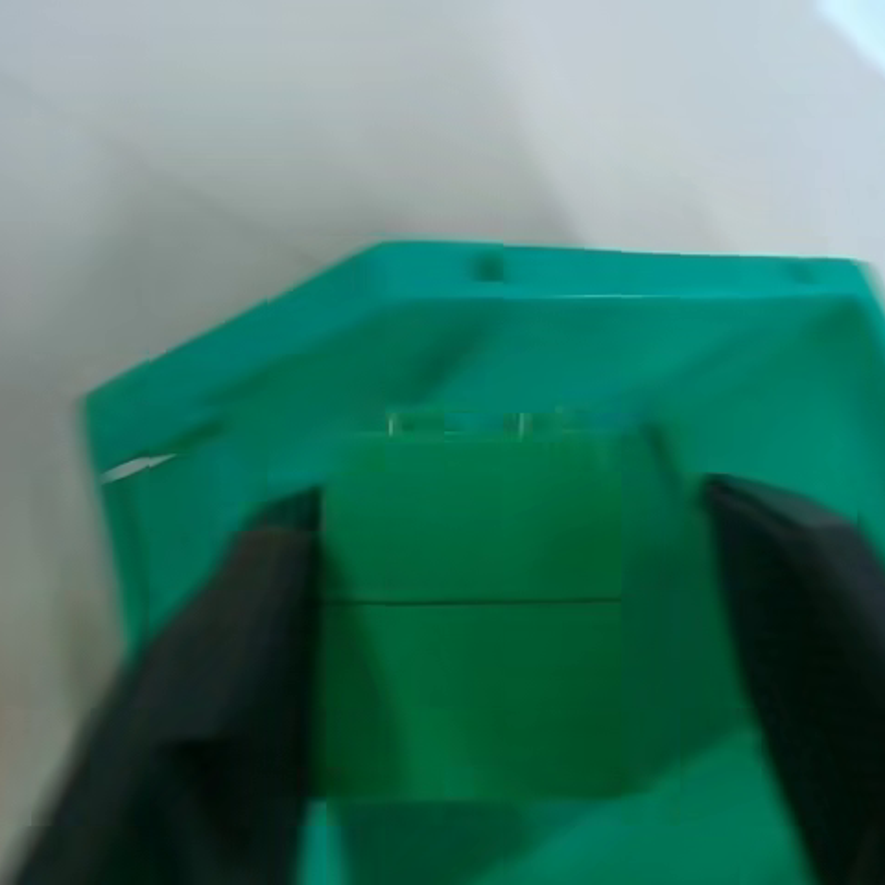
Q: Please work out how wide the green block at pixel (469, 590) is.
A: The physical width of the green block at pixel (469, 590) comes out to 3.5 centimetres.
